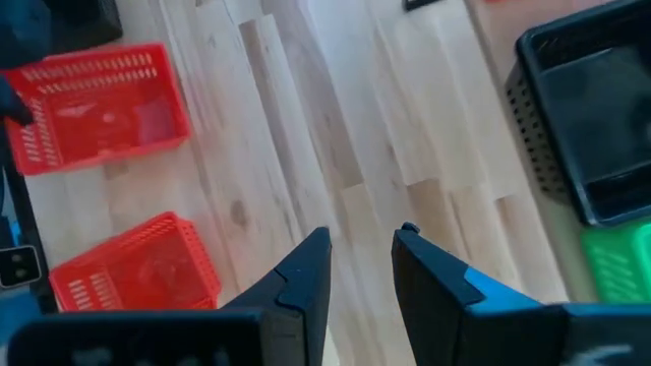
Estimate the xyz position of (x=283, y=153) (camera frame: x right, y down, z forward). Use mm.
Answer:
(-56, -37, 392)

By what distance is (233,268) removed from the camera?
15.33 inches

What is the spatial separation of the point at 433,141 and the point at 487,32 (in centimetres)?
14.6

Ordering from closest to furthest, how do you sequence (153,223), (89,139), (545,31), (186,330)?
(186,330)
(545,31)
(153,223)
(89,139)

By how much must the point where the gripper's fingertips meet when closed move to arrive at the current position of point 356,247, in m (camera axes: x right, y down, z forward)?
(0.020, 0.055, 0.275)

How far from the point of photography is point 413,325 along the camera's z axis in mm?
85

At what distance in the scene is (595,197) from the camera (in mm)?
202

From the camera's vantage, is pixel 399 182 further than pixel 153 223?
Yes

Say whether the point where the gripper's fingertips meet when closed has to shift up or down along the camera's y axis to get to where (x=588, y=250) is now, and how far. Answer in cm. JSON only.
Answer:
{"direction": "down", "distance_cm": 2.6}

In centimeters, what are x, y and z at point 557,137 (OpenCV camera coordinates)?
(12.3, -2.5, 17.7)

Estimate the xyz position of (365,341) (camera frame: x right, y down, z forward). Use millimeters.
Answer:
(41, 182, 379)

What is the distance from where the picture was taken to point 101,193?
0.40m

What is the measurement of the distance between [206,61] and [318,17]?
0.15 meters

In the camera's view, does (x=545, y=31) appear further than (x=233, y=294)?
No

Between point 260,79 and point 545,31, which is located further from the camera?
point 260,79

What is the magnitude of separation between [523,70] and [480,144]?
0.21 m

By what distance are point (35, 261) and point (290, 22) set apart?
418mm

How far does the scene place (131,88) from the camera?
38.1 cm

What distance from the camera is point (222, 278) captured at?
0.39 meters

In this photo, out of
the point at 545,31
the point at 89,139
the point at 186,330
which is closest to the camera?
the point at 186,330

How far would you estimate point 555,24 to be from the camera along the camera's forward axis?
0.585 feet

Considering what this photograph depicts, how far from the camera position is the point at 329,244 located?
9.3 cm

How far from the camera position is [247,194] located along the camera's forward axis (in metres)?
0.39

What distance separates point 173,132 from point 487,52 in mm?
384

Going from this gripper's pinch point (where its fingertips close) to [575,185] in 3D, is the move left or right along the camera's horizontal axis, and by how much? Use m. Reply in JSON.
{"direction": "right", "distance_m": 0.120}

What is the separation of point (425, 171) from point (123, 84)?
0.36m

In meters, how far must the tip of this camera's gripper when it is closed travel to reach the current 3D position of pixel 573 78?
0.22
